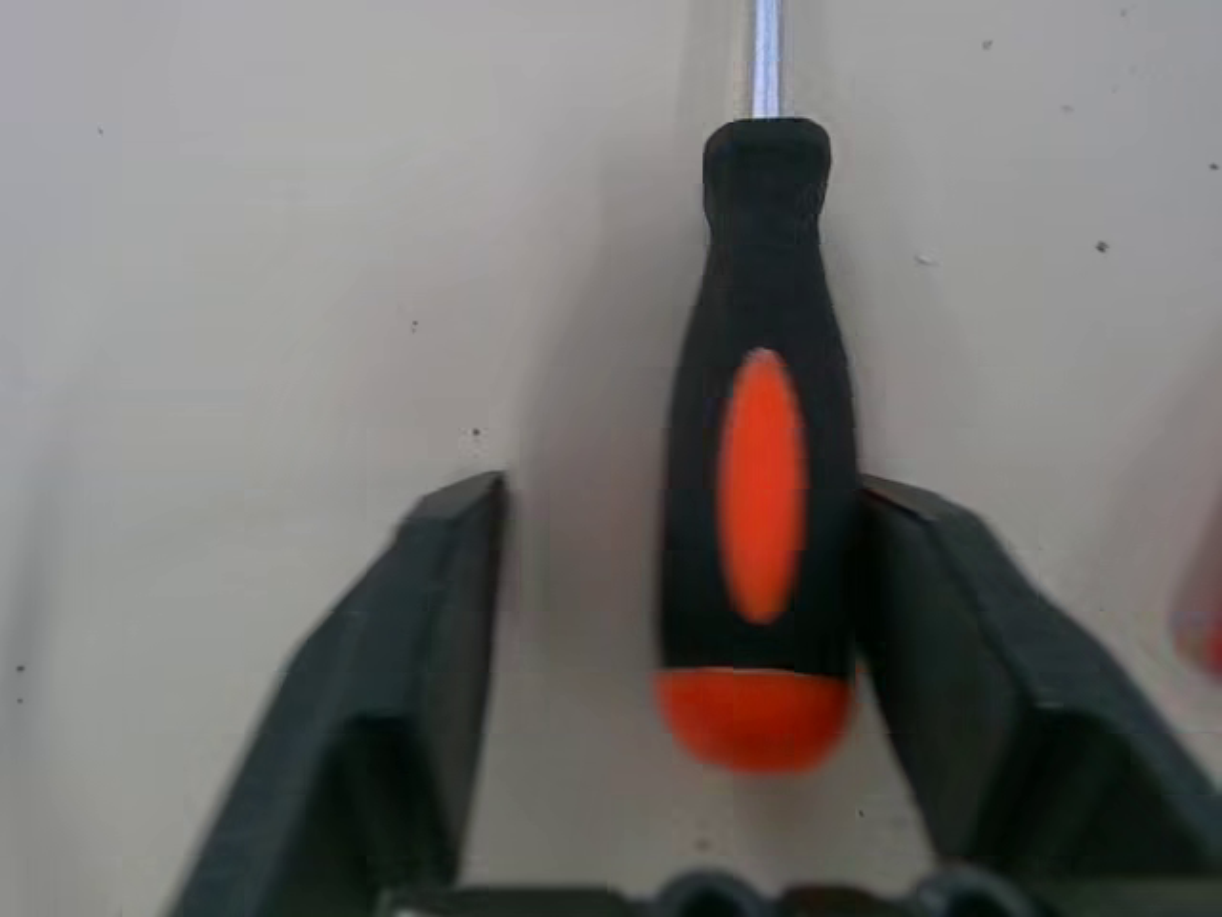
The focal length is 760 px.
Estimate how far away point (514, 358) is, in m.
0.107
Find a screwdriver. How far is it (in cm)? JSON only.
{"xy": [758, 497], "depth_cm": 8.9}
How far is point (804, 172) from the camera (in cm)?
10.1
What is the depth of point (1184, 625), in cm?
9.2
